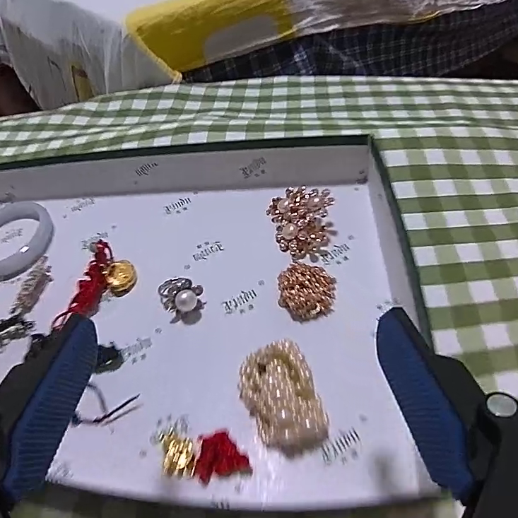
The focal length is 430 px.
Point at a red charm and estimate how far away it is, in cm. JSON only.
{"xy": [219, 456], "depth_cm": 15.0}
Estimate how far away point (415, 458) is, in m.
0.144
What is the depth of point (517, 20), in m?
0.915
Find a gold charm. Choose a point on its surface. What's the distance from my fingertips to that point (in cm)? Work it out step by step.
Where the fingertips would meet: pixel (237, 327), depth ~ 12.9 cm
Gold charm: pixel (305, 287), depth ~ 21.0 cm
Forward = object depth - fingertip depth = 21.0 - 12.9 = 8.1 cm
Right of the fingertips ~ 3.5 cm
Down from the fingertips ~ 0.3 cm
Straight-line distance = sqrt(forward**2 + right**2 + down**2) = sqrt(8.1**2 + 3.5**2 + 0.3**2) = 8.8 cm
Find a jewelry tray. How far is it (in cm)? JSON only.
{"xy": [184, 210], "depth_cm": 28.0}
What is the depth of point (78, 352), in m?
0.098
